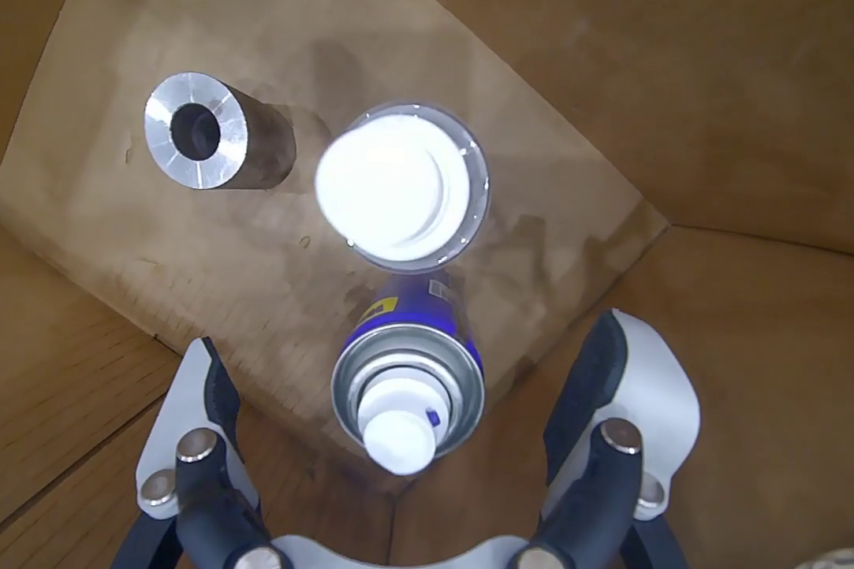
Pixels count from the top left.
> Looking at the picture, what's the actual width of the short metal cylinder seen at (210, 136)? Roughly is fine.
0.04 m
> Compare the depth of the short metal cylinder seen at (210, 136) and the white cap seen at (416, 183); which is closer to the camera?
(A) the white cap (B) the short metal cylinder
A
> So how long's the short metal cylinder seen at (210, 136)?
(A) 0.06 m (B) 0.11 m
A
